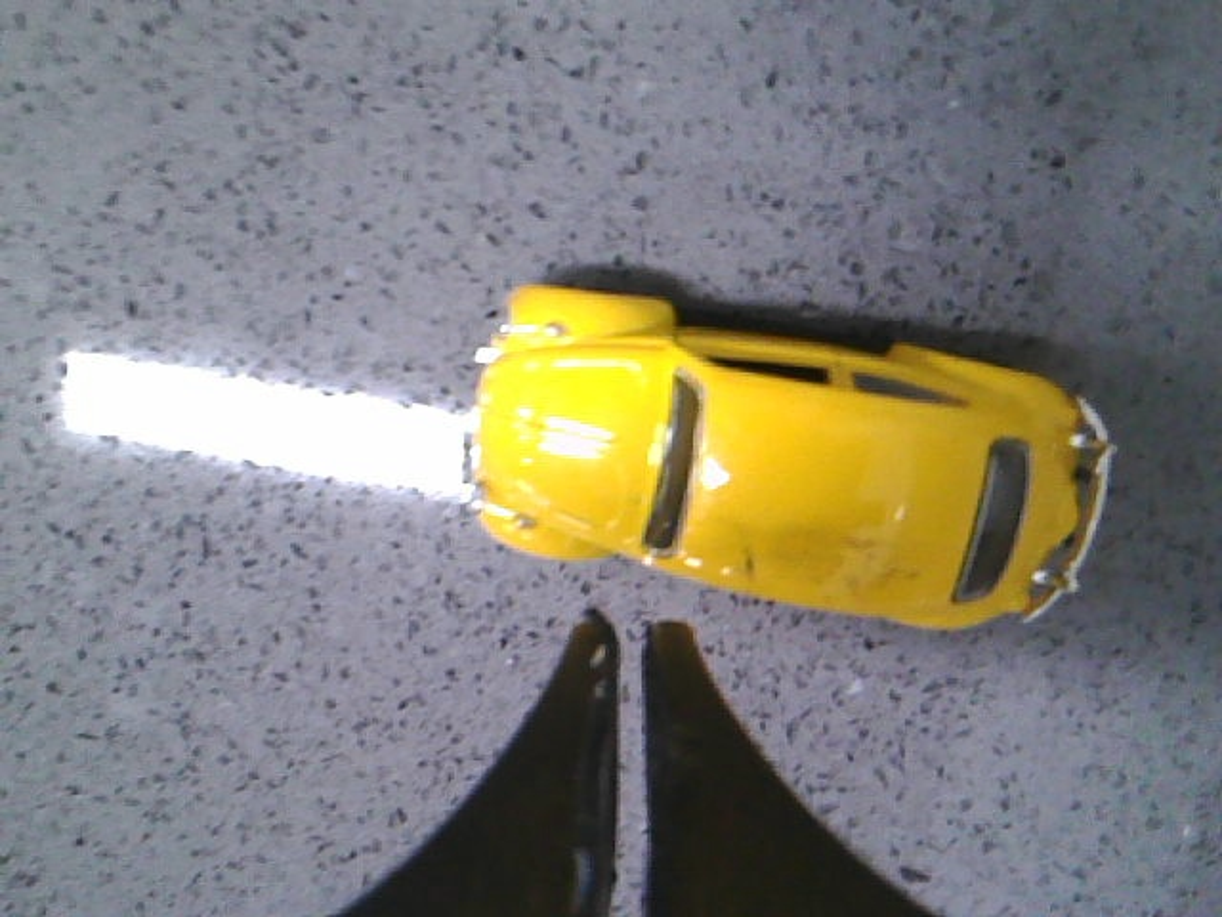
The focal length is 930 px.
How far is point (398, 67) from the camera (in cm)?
17.5
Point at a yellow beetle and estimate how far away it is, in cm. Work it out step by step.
Location: (913, 486)
Edge pixels: (478, 404), (1096, 519)
Apparent span = √((1096 - 478)² + (519 - 404)²) = 629 px
Actual span ≈ 10.5 cm
Distance from the camera = focal length × actual span / apparent span = 930 × 10.5 / 629 = 15.5 cm
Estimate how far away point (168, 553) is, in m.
0.19
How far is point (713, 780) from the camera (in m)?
0.08
